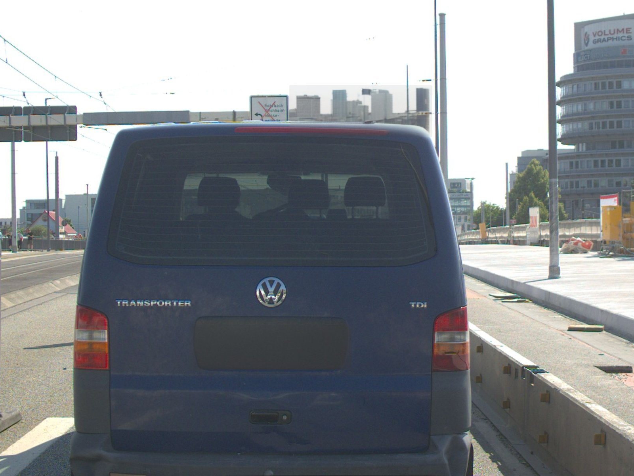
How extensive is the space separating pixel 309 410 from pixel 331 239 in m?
0.73

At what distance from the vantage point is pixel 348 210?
19.1 ft

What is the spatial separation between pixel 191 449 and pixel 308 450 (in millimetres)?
504

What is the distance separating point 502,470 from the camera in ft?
27.0

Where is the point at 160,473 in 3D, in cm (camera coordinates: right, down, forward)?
(-66, 98, 570)

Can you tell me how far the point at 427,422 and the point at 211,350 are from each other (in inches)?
38.3

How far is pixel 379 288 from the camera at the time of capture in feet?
19.0

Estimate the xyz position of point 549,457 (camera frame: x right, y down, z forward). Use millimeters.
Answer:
(1425, 1339, 8323)

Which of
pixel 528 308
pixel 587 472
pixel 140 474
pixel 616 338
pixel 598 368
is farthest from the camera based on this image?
pixel 528 308

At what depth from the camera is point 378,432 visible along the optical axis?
5731 mm

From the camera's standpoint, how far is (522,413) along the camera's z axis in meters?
9.53

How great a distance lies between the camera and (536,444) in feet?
28.9

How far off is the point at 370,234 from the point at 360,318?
0.36 meters

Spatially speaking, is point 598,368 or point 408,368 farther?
point 598,368

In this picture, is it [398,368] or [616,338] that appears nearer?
[398,368]

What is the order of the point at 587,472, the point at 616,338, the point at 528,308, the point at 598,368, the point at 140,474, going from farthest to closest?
the point at 528,308, the point at 616,338, the point at 598,368, the point at 587,472, the point at 140,474

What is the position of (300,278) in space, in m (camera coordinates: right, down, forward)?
(-0.07, 0.17, 5.78)

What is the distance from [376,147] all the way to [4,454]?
4.38 meters

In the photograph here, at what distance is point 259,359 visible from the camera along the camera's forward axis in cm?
584

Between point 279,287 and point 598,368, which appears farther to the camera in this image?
point 598,368

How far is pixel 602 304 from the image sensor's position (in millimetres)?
20619

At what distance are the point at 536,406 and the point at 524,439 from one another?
0.53 meters

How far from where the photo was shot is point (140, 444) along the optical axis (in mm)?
5785
